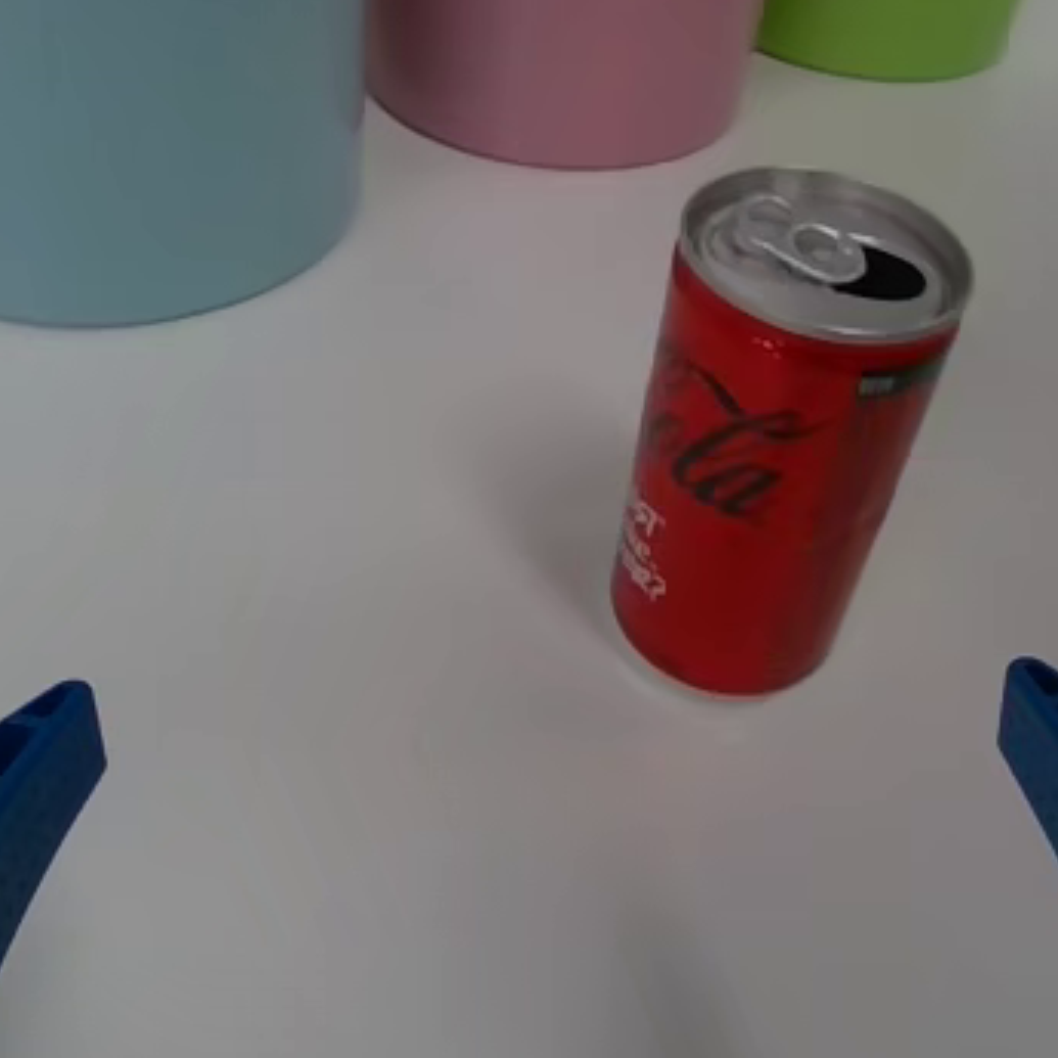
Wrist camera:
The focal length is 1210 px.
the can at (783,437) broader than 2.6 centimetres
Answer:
Yes.
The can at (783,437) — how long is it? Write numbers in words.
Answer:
Eleven centimetres.
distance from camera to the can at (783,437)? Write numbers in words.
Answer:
Twenty-one centimetres.
